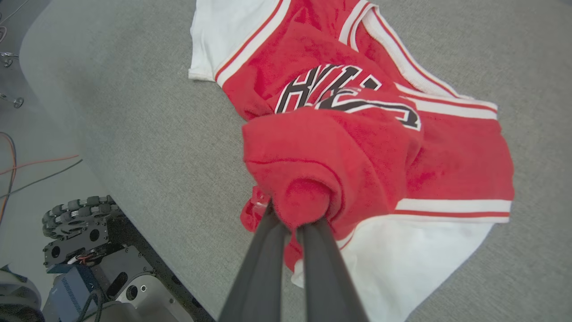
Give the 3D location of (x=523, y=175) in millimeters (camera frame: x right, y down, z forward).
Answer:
(181, 12, 160)

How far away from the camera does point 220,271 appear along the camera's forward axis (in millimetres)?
188

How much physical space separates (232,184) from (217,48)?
146 millimetres

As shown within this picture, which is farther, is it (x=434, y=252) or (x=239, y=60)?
(x=239, y=60)

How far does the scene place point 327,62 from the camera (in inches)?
7.85

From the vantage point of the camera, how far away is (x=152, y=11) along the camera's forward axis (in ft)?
0.91

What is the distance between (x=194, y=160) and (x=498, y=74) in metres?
0.28

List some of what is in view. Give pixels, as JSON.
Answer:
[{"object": "cloth", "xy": [357, 147]}]

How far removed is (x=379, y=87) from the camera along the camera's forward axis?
0.591ft

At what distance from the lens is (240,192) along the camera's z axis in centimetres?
19.7

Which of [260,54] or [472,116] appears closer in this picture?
[472,116]

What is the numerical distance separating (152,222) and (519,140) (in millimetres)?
325

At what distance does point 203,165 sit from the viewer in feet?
0.69

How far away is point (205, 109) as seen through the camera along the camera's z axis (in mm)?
223

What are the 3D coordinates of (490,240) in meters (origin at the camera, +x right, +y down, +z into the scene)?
(0.149, 0.059, 0.154)

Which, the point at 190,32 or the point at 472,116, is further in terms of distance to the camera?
the point at 190,32

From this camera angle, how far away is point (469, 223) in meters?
0.15

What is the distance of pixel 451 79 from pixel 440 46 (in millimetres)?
36
